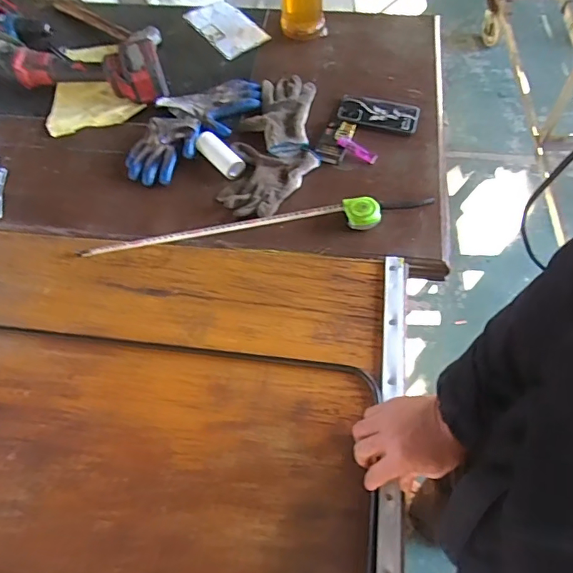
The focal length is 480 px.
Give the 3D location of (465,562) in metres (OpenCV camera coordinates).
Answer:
(0.154, 0.236, 0.423)

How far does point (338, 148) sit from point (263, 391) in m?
0.47

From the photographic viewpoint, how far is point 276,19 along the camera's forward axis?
106.7cm

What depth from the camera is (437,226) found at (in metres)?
0.82

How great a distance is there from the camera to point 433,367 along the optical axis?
1.47m

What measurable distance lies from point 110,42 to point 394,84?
660mm

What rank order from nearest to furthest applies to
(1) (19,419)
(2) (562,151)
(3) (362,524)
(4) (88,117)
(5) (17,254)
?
1. (3) (362,524)
2. (1) (19,419)
3. (5) (17,254)
4. (4) (88,117)
5. (2) (562,151)

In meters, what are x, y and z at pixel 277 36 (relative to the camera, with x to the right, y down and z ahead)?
(-0.020, -0.568, 1.065)

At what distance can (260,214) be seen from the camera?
0.83m

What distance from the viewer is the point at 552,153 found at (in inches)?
63.91

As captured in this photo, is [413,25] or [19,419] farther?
[413,25]

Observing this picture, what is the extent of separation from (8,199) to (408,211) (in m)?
0.73

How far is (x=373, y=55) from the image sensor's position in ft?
3.27

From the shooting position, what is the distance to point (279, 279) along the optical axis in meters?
0.79

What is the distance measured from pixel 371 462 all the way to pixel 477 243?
4.127 feet

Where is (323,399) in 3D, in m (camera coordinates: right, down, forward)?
(0.055, 0.161, 0.703)

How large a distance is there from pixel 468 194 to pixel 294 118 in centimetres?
107.2

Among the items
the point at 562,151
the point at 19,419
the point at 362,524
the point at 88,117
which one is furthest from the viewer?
the point at 562,151

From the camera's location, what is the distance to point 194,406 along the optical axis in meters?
0.71

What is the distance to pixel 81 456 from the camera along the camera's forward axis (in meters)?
0.69

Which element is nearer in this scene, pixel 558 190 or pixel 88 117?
pixel 88 117

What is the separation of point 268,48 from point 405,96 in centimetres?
33.8
